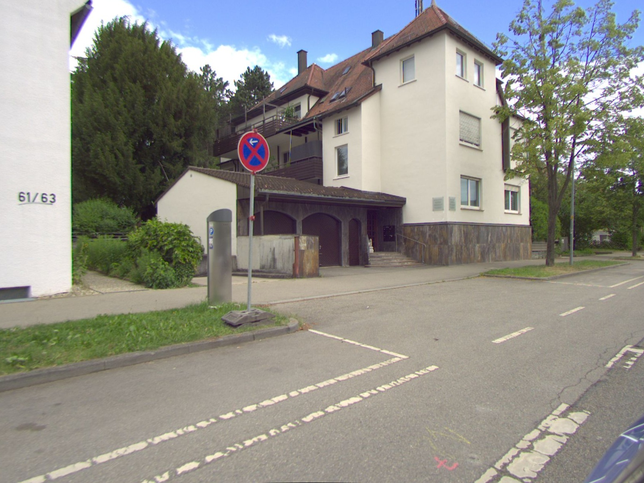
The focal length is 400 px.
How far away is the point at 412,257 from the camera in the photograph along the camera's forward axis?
1998 cm

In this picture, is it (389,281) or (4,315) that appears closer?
(4,315)

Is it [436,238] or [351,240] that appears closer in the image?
[436,238]

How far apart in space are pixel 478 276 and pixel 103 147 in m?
21.6

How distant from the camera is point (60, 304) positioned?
7.66 m

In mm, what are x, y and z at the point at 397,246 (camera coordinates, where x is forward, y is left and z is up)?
(20805, -3903, -234)

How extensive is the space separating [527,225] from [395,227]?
30.4 ft

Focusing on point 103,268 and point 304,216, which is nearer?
point 103,268

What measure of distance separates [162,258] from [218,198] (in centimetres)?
670

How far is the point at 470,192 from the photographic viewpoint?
20.5 metres

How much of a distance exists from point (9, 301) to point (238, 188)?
8.84m

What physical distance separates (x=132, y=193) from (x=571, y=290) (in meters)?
24.2

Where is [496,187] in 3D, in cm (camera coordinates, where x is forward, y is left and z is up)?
(2198, -947, 282)

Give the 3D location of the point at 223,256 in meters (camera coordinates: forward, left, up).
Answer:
(16.10, 3.98, -0.59)

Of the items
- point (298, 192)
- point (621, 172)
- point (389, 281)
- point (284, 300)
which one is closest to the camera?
point (284, 300)

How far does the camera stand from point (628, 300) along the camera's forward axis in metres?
9.81

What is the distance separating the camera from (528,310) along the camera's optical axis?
27.2ft

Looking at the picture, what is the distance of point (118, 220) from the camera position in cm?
2295

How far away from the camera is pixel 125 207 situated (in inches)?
1045

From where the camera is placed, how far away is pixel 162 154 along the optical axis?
28.7 metres

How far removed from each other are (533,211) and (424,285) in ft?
55.7

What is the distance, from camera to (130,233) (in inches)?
544

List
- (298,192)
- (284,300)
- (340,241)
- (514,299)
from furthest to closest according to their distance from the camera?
(340,241) > (298,192) > (514,299) > (284,300)
